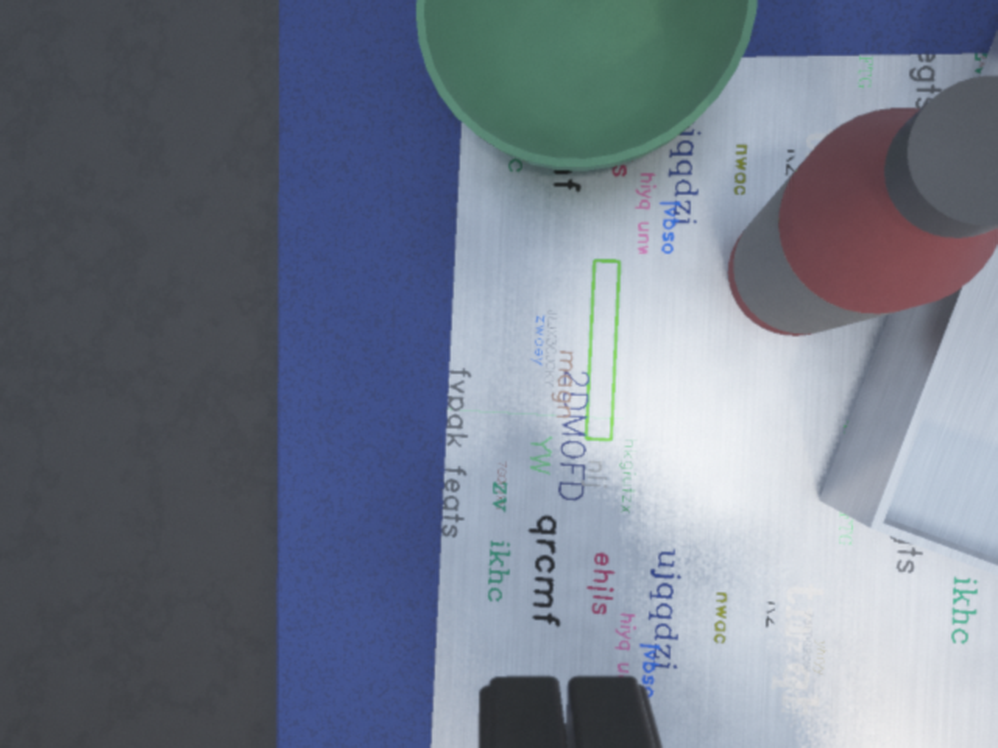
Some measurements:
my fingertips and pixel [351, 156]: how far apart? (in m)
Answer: Estimated at 0.281 m.
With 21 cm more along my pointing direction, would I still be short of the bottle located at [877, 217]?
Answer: no
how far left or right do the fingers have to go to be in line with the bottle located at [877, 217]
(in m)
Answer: It's 0.080 m to the right.
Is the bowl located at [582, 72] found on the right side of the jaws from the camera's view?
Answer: yes
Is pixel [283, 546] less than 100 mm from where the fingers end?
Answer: no
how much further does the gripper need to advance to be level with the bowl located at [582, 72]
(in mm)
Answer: 254 mm or so.
